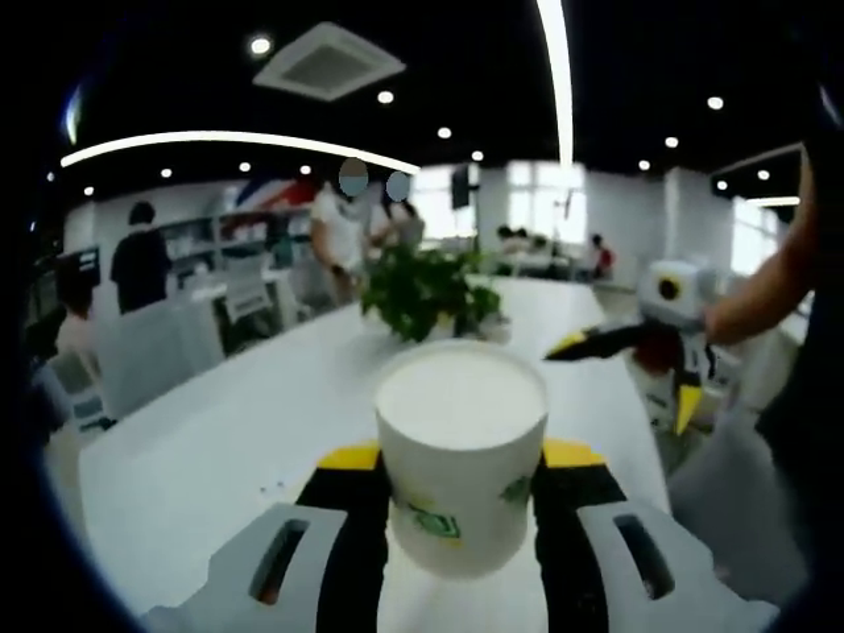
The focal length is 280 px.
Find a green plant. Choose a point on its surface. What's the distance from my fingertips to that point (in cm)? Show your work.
Where the fingertips would meet: at (445, 433), depth ≈ 12.4 cm
Green plant: at (417, 290), depth ≈ 64.7 cm
Ahead = object depth − fingertip depth = 64.7 − 12.4 = 52.3 cm
Right of the fingertips ≈ -7.4 cm
Down from the fingertips ≈ -12.9 cm
Total distance = √(ahead² + right² + down²) = √(52.3² + (-7.4)² + (-12.9)²) = 54.4 cm
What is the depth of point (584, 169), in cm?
457.3
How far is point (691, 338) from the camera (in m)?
0.20
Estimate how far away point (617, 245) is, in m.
4.78
